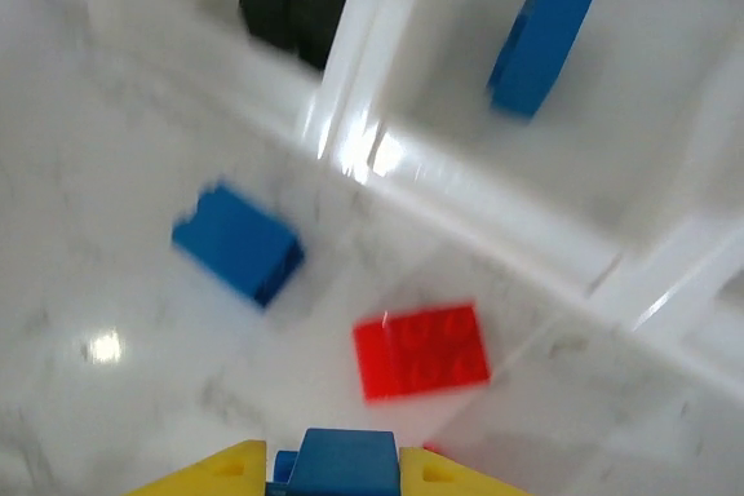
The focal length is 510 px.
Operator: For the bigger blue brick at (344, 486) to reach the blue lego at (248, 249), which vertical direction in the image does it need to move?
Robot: Up.
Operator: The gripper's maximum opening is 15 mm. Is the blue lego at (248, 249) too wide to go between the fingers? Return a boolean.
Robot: True
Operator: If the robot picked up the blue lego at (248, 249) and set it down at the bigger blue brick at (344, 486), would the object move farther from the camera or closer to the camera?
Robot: Closer.
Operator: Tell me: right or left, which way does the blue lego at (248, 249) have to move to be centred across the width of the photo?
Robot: Right.
